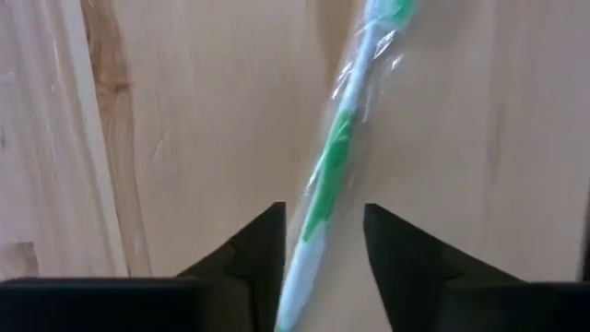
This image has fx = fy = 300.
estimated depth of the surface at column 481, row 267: 6.2 cm.
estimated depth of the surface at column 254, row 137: 13.8 cm.
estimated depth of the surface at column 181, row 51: 13.0 cm.
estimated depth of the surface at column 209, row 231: 14.8 cm.
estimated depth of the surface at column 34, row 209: 14.4 cm.
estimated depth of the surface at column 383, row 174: 14.2 cm.
